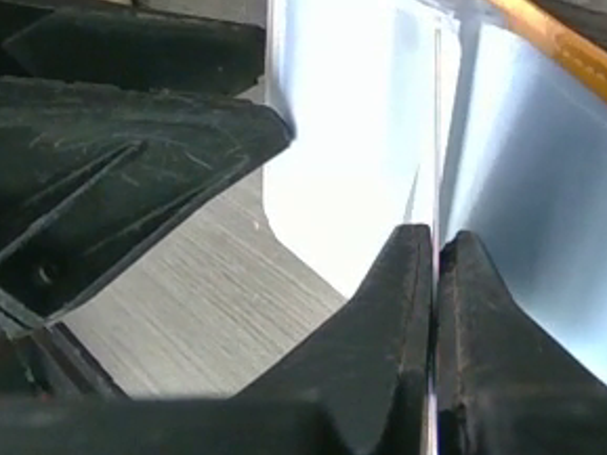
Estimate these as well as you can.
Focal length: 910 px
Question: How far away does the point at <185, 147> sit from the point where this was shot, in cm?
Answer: Roughly 22.5 centimeters

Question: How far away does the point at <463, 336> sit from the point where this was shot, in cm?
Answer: Roughly 9.5 centimeters

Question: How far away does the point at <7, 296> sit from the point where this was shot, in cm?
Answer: Roughly 22.9 centimeters

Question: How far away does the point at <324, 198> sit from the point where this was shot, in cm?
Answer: Roughly 23.3 centimeters

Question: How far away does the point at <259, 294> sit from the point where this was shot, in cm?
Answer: Roughly 33.8 centimeters

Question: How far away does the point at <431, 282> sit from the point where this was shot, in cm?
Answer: Roughly 11.7 centimeters

